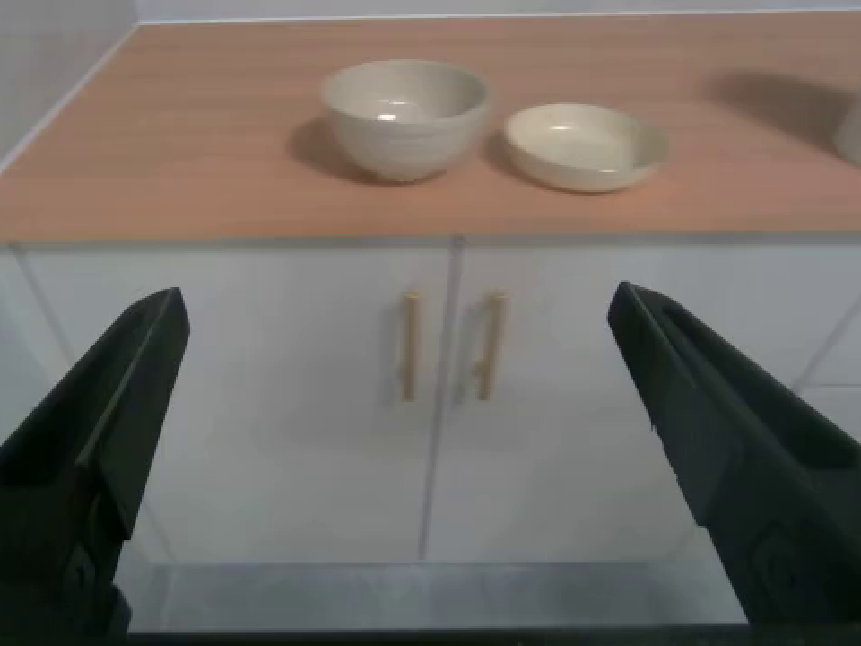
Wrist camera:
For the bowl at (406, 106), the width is 120 mm.
